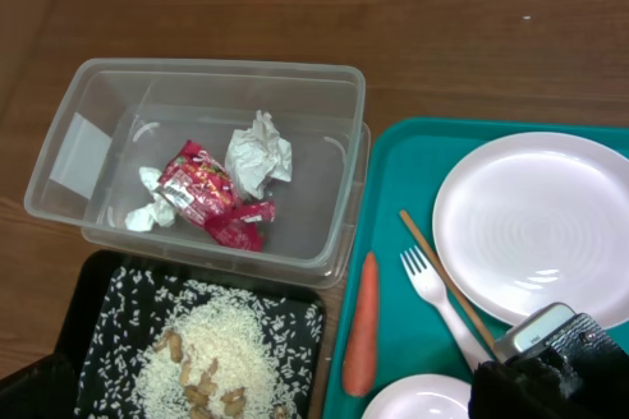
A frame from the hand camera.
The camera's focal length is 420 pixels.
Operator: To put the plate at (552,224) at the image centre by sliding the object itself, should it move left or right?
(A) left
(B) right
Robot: A
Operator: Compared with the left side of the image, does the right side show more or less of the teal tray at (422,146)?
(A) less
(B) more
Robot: B
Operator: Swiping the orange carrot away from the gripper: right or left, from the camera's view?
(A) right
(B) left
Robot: A
